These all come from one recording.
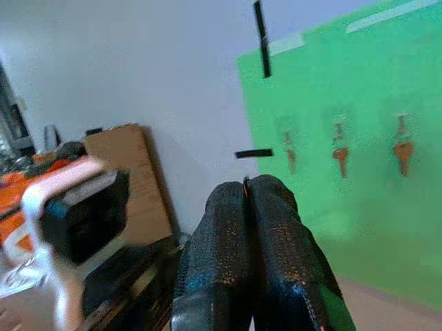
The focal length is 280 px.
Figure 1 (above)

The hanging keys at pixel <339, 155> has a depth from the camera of 443mm.
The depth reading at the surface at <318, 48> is 418mm.
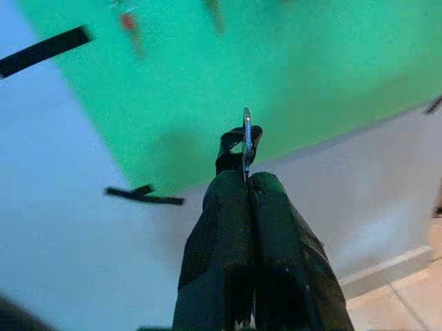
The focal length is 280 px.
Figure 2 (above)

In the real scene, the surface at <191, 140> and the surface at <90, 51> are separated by 166mm, point to point.
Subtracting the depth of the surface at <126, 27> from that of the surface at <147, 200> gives 138mm.
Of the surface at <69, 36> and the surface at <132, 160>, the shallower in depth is the surface at <69, 36>.
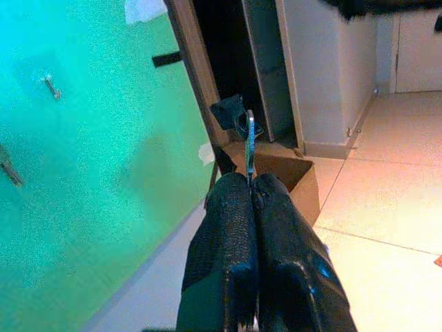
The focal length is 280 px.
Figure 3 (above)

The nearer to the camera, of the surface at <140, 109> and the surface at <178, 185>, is the surface at <140, 109>.
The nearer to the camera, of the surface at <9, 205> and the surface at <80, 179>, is the surface at <9, 205>.
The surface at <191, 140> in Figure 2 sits 406mm from the camera.
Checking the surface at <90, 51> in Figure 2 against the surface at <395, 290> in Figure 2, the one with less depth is the surface at <90, 51> in Figure 2.
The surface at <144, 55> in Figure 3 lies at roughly 441mm from the camera.
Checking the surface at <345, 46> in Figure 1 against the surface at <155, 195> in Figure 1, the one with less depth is the surface at <345, 46> in Figure 1.
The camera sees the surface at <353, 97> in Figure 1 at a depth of 403mm.
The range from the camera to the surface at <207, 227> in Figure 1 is 69mm.
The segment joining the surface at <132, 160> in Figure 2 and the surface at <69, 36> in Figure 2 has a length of 171mm.
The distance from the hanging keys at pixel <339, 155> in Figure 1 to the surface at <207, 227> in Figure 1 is 422mm.
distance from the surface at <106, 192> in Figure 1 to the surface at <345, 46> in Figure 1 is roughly 383mm
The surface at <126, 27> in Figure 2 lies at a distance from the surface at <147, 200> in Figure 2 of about 250mm.
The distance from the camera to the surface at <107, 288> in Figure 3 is 425mm.
